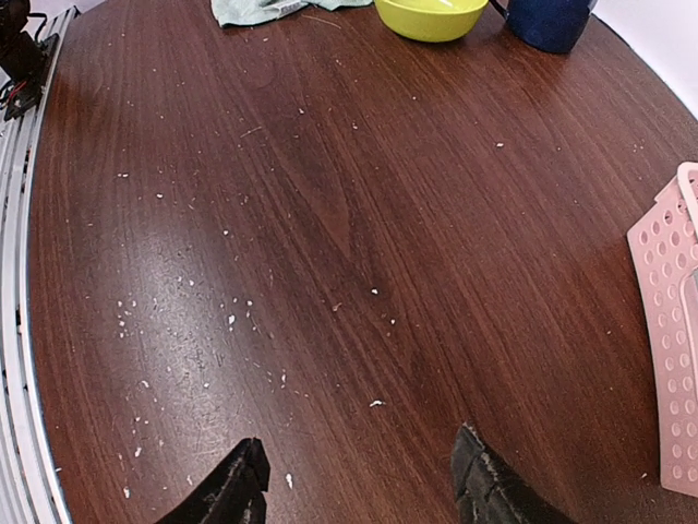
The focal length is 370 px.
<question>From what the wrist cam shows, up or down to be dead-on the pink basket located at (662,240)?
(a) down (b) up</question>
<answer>(b)</answer>
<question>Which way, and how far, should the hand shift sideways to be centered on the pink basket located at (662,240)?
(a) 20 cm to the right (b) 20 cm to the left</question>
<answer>(a)</answer>
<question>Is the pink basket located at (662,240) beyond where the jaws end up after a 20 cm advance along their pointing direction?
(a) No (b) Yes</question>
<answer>(a)</answer>
